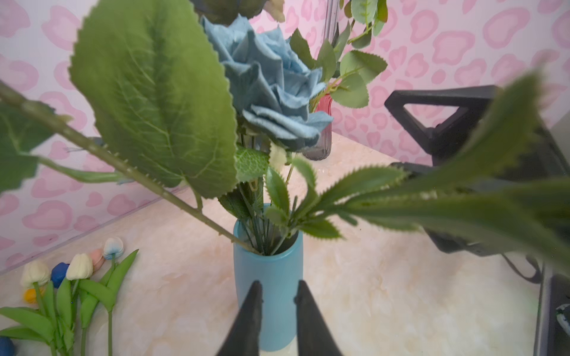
Question: If I poke the right side of the long green leaf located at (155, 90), as seen in the image, does it move closer to the bright blue single-stem rose located at (274, 85)?
Answer: No

Question: Suppose a sound pulse were emitted from the camera. Which would it hit sooner, the long green leaf or the blue vase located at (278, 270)?
Answer: The long green leaf

Question: Sliding the long green leaf straight sideways out of the frame, which way is the shorter trip, right or left?
Answer: Left

Question: If depth keying removed only the more distant of the long green leaf and the blue vase, would the blue vase stay in the picture?
Answer: No

Question: If this photo were turned upside down, which would then appear lower in it: the blue vase or the bright blue single-stem rose located at (274, 85)?
Answer: The bright blue single-stem rose

